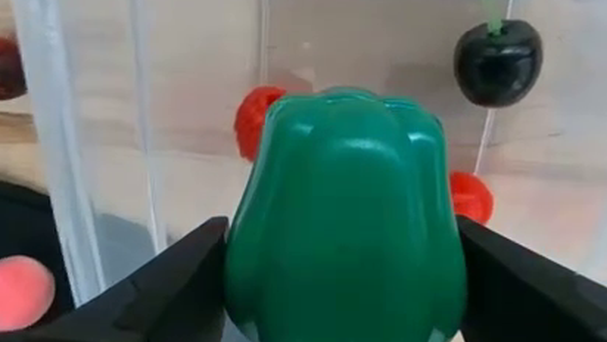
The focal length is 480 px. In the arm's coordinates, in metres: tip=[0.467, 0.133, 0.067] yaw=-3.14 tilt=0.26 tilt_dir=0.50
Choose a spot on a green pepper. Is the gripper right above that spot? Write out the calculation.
Green pepper: pixel (345, 285)
Going straight down, the gripper lands at: (343, 239)
Error right in the image ≈ 0.004 m
Error up in the image ≈ 0.012 m (measured parallel to the ground, though from here the point appears below the landing spot)
Image right, in the arm's axes = (cos(yaw), sin(yaw)) = (cos(-3.14), sin(-3.14)) = (-1.000, -0.002)
Image up, in the arm's axes = (-sin(yaw), cos(yaw)) = (0.002, -1.000)
Move = error right · image right + error up · image up = 0.004 · (-1.000, -0.002) + 0.012 · (0.002, -1.000) = (-0.004, -0.012) m
New position = tip + move = (0.467, 0.133) + (-0.004, -0.012) = (0.463, 0.121) m
Length of the move = √((-0.004)² + (-0.012)²) = 0.013 m
Lined up (within 0.02 m)? 0.013 < 0.02, so yes
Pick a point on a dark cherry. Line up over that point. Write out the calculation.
Dark cherry: pixel (497, 59)
Going straight down, the gripper lands at: (343, 239)
Error right in the image ≈ 0.034 m
Error up in the image ≈ 0.030 m
Image right, in the arm's axes = (cos(yaw), sin(yaw)) = (cos(-3.14), sin(-3.14)) = (-1.000, -0.002)
Image up, in the arm's axes = (-sin(yaw), cos(yaw)) = (0.002, -1.000)
Move = error right · image right + error up · image up = 0.034 · (-1.000, -0.002) + 0.030 · (0.002, -1.000) = (-0.034, -0.030) m
New position = tip + move = (0.467, 0.133) + (-0.034, -0.030) = (0.433, 0.103) m
Length of the move = √((-0.034)² + (-0.030)²) = 0.045 m
Lined up before moving (within 0.02 m)? 0.045 ≥ 0.02, so no
